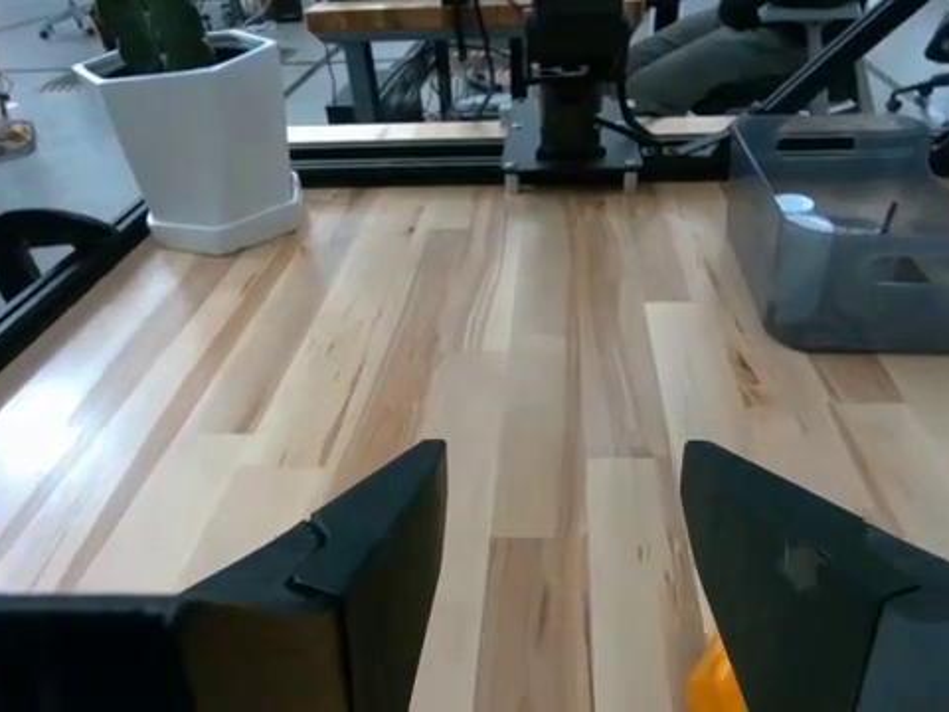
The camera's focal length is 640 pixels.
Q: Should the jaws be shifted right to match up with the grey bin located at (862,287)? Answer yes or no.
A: yes
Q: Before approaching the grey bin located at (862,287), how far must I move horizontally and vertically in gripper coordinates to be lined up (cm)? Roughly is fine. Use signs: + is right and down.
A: [18, 3]
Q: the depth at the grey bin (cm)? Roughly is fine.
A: 36
